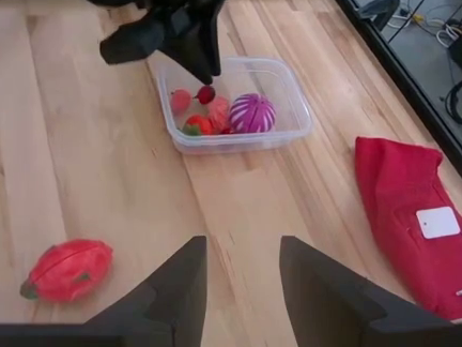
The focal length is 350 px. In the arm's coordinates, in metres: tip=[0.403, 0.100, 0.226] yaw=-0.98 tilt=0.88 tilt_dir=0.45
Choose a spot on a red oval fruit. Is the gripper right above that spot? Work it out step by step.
Red oval fruit: at (70, 270)
Where the gripper would land: (181, 335)
Offset right in the image ≈ -0.097 m
Offset up in the image ≈ 0.040 m
Image right, in the arm's axes = (cos(yaw), sin(yaw)) = (cos(-0.98), sin(-0.98)) = (0.557, -0.830)
Image up, in the arm's axes = (-sin(yaw), cos(yaw)) = (0.830, 0.557)
Move = offset right * image right + offset up * image up = -0.097 * (0.557, -0.830) + 0.040 * (0.830, 0.557) = (-0.021, 0.103) m
Goal = tip + move = (0.403, 0.100) + (-0.021, 0.103) = (0.382, 0.203) m
Distance to move = sqrt((-0.021)^2 + 0.103^2) = 0.105 m
Lined up (within 0.02 m)? 0.105 >= 0.02, so no
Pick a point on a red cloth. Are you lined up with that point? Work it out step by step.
Red cloth: at (416, 228)
Where the gripper would land: (181, 335)
Offset right in the image ≈ 0.279 m
Offset up in the image ≈ 0.126 m
Image right, in the arm's axes = (cos(yaw), sin(yaw)) = (cos(-0.98), sin(-0.98)) = (0.557, -0.830)
Image up, in the arm's axes = (-sin(yaw), cos(yaw)) = (0.830, 0.557)
Move = offset right * image right + offset up * image up = 0.279 * (0.557, -0.830) + 0.126 * (0.830, 0.557) = (0.260, -0.161) m
Goal = tip + move = (0.403, 0.100) + (0.260, -0.161) = (0.663, -0.061) m
Distance to move = sqrt(0.260^2 + (-0.161)^2) = 0.306 m
Lined up (within 0.02 m)? 0.306 >= 0.02, so no
